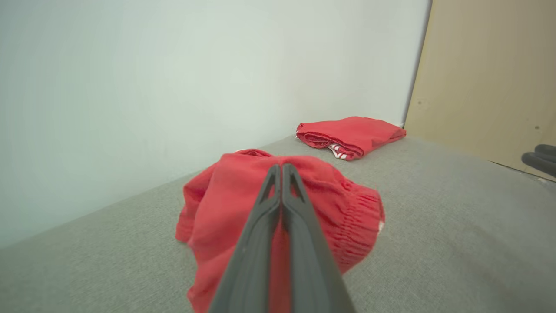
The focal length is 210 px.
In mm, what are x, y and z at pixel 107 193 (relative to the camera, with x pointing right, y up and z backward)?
(-373, -58, -454)

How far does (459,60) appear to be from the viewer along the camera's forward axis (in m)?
0.935

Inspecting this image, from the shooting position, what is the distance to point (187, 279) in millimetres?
194

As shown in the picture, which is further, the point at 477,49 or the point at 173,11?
the point at 477,49

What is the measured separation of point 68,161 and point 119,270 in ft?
1.096

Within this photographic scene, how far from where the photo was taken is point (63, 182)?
39.9 centimetres

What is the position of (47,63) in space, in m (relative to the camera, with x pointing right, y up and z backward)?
(-0.381, 0.172, -0.326)

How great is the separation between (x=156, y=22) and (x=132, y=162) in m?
0.290

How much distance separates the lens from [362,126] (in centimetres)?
49.1

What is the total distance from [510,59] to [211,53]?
3.789 ft

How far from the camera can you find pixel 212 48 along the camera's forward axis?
0.480 m

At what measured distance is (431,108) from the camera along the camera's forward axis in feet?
3.580

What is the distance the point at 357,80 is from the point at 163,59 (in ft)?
2.317

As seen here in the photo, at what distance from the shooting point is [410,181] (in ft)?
1.126

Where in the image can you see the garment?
(217,204)

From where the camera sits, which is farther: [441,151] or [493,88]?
[493,88]

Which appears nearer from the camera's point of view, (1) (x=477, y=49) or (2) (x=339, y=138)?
(2) (x=339, y=138)

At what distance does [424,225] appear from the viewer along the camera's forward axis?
0.869ft
